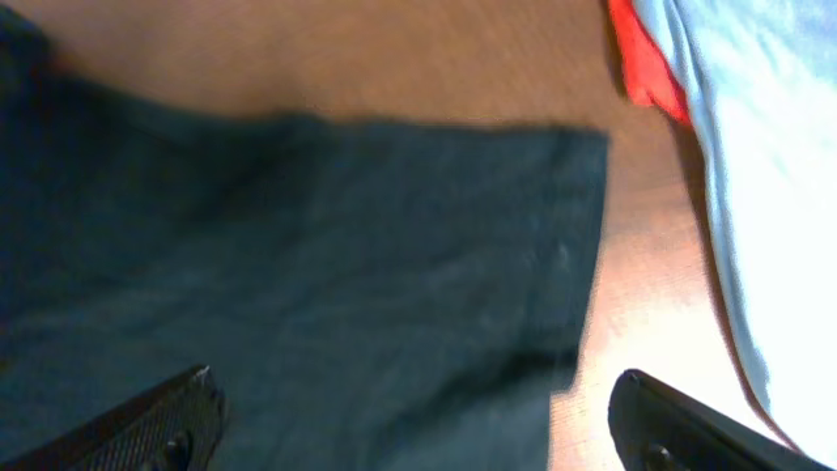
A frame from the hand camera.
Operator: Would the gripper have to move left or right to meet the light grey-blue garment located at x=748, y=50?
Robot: I'd say right.
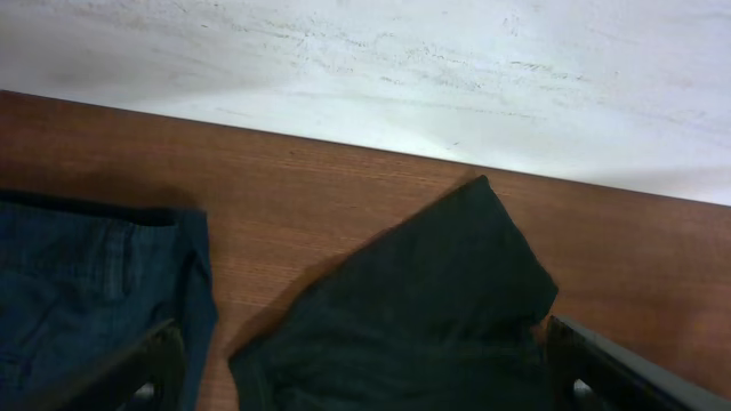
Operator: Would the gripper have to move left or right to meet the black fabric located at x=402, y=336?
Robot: I'd say right.
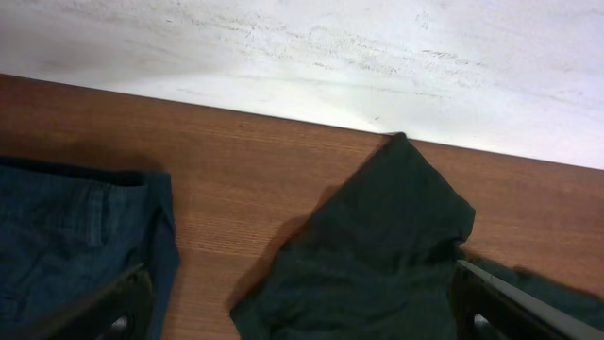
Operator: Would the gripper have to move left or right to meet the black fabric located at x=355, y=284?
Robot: I'd say right.
